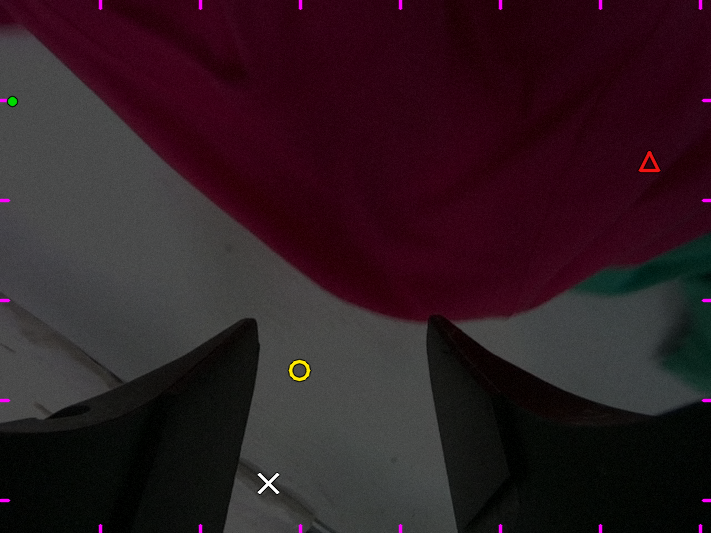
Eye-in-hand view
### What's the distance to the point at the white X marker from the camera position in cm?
27.0 centimeters, roughly.

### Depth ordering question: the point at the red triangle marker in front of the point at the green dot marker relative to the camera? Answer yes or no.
Yes

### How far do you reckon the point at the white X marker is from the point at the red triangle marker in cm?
I get 26.1 centimeters.

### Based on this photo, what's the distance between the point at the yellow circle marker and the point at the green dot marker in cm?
Roughly 18.7 centimeters.

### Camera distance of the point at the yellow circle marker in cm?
Roughly 23.5 centimeters from the viewpoint.

